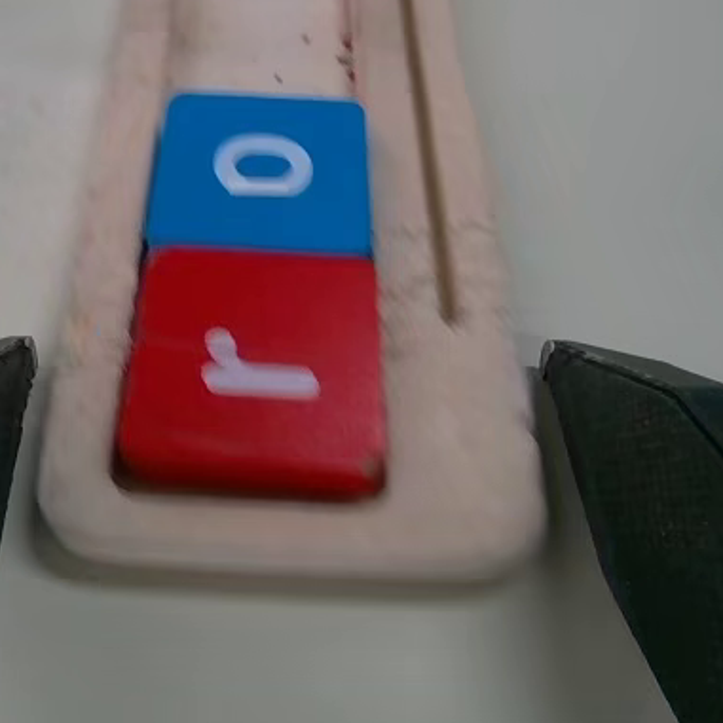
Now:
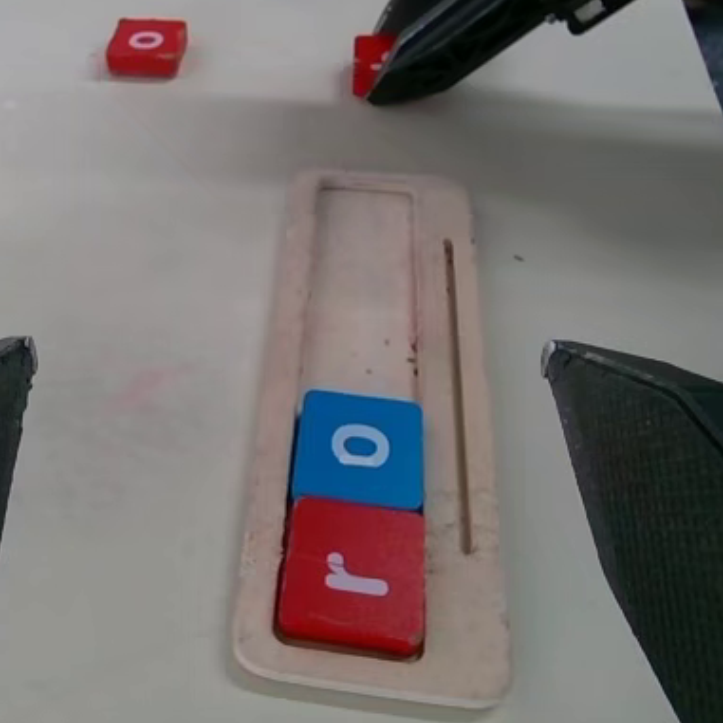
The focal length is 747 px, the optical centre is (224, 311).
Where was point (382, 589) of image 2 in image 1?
[307, 387]
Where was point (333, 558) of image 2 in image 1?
[216, 342]
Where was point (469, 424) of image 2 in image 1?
[441, 136]
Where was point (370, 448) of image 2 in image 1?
[280, 168]
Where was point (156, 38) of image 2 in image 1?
out of view
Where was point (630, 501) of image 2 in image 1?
on the gripper
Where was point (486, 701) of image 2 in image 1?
[503, 561]
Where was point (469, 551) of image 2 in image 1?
[455, 317]
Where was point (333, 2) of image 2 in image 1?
out of view
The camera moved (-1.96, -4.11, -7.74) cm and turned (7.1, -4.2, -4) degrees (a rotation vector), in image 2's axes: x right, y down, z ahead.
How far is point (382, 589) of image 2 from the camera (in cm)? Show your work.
Same point in image 1: (307, 387)
Lens distortion: small
Without the rotation = (307, 387) rotated by (-7.1, 4.2, 4) degrees = (356, 491)
Disparity in y = 491 − 589 = -98 px
Pixels from centre = 491 − 311 = 180 px
Depth = (focal length × move down − pixels from centre × move ahead) / disparity = (747 × (-4.11) − 180 × (-7.74)) / (-98) = (-3070.17 − (-1393.2)) / (-98) = -1676.97 / (-98) = 17.1 cm
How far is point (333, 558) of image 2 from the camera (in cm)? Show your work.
Same point in image 1: (216, 342)
Lens distortion: small
Without the rotation = (216, 342) rotated by (-7.1, 4.2, 4) degrees = (266, 437)
Disparity in y = 437 − 558 = -121 px
Pixels from centre = 437 − 311 = 126 px
Depth = (focal length × move down − pixels from centre × move ahead) / disparity = (747 × (-4.11) − 126 × (-7.74)) / (-121) = (-3070.17 − (-975.24)) / (-121) = -2094.93 / (-121) = 17.3 cm
